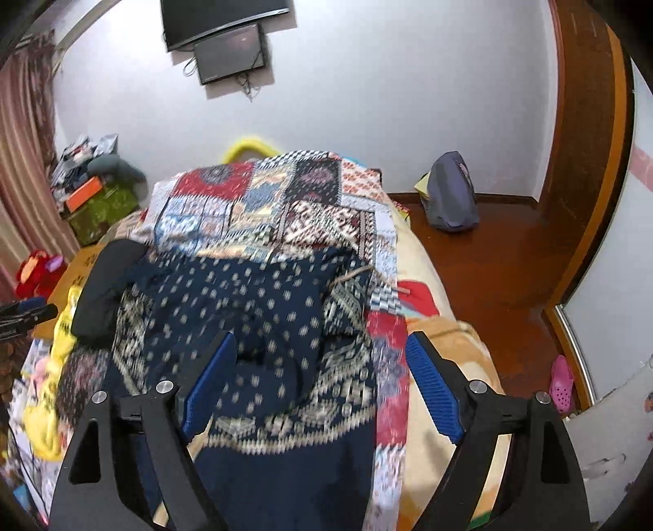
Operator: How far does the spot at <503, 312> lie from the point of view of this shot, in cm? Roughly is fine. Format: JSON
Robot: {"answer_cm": 88}
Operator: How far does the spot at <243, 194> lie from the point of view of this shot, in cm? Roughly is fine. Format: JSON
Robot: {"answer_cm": 70}
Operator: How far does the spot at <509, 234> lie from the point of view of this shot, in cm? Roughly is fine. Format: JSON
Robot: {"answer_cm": 121}
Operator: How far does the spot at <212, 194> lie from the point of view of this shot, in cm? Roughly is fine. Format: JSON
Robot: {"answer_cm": 69}
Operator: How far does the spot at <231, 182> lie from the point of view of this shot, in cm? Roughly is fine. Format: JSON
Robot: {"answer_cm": 73}
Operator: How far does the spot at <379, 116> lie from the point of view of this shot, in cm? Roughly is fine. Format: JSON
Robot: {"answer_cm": 120}
